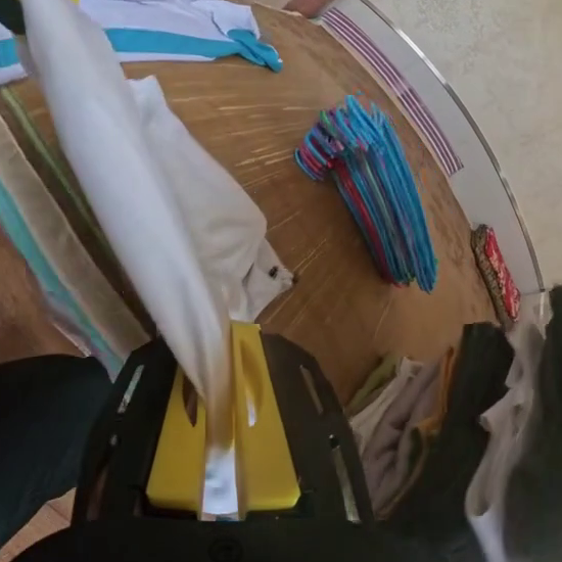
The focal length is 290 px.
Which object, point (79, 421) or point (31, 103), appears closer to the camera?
point (79, 421)

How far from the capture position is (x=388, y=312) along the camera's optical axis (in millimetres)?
562

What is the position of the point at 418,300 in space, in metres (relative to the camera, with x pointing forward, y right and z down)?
(0.693, 0.349, 0.040)

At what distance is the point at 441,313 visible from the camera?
800 mm

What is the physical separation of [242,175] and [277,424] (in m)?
0.388

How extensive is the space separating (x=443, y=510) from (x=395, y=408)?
0.633 ft

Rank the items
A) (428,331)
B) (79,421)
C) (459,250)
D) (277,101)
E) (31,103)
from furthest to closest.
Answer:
(459,250), (428,331), (277,101), (31,103), (79,421)

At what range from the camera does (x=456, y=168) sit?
63.46 inches

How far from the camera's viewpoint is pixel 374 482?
0.840 feet

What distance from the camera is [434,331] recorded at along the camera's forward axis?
0.717 meters

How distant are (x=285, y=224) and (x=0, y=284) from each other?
0.740 metres

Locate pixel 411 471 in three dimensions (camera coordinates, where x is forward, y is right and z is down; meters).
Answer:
(0.236, 0.142, 0.182)

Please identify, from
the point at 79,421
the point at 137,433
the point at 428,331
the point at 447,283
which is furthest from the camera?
the point at 447,283

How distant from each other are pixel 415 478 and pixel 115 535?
0.886 feet

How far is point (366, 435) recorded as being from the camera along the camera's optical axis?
321 mm

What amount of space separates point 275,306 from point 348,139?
0.971ft

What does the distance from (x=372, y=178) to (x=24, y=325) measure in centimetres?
86.3

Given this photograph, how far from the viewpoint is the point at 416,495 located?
0.185 m

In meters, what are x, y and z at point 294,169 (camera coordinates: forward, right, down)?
(0.503, 0.029, -0.200)

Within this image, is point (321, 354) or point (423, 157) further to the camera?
point (423, 157)

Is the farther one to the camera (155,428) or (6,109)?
(6,109)

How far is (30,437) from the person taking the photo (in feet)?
0.465

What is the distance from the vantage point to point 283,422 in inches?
2.87
